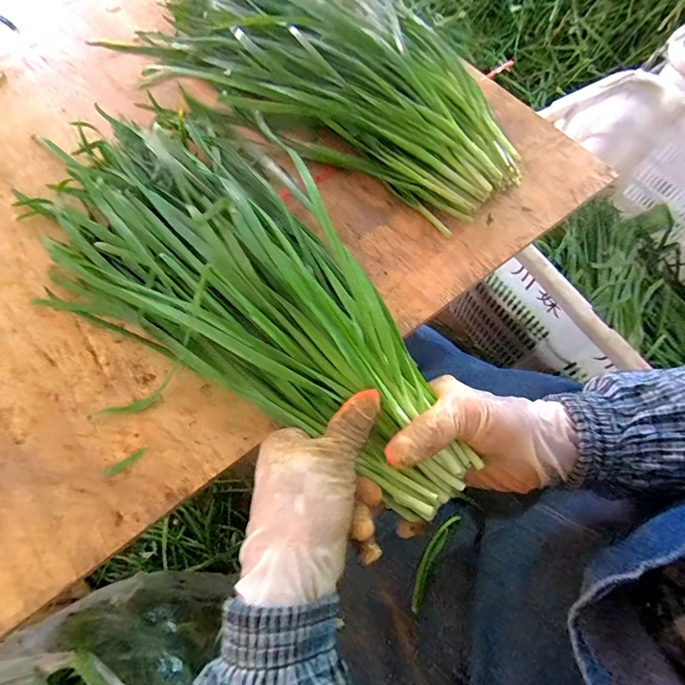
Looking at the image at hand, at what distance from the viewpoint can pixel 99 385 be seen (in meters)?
0.30

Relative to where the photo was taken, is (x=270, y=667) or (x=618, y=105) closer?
(x=270, y=667)

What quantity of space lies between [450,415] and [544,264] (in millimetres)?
404

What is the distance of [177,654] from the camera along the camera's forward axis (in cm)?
35.8

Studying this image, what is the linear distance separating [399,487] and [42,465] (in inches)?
10.11

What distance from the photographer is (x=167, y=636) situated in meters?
0.36

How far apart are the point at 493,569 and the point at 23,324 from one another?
1.427 feet

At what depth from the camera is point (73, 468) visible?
11.02 inches

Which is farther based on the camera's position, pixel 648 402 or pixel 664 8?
pixel 664 8

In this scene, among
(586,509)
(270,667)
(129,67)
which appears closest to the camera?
(270,667)

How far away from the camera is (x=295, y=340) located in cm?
25.6

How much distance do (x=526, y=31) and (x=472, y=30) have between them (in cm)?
15.3

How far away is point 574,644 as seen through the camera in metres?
0.15

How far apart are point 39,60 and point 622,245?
94.0 cm

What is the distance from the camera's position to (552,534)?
299 mm

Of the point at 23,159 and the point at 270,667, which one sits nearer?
the point at 270,667

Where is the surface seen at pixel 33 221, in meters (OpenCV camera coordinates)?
(-0.290, -0.114, 0.363)

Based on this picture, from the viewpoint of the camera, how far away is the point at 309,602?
0.560ft

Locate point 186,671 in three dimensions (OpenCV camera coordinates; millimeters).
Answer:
(-142, 300, 352)

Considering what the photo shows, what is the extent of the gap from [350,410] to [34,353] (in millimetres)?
269

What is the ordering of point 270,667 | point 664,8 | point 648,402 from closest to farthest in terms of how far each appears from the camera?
1. point 270,667
2. point 648,402
3. point 664,8

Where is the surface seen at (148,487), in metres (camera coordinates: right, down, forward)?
(-0.138, 0.104, 0.275)

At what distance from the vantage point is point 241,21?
0.43 meters
